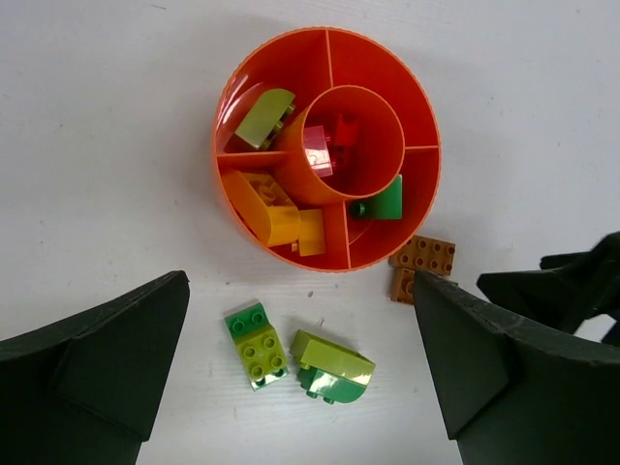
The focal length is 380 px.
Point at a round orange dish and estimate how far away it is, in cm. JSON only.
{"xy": [341, 75], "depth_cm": 27.3}
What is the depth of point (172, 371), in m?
0.290
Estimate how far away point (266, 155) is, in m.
0.217
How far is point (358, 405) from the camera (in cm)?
34.2
